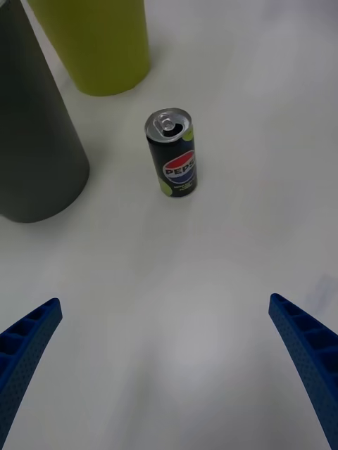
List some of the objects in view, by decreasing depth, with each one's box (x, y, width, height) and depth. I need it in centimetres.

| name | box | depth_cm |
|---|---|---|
| yellow-green cup | [28, 0, 122, 96] | 43.0 |
| dark gray cylinder | [0, 0, 89, 222] | 32.8 |
| black pepsi can | [145, 108, 52, 89] | 29.6 |

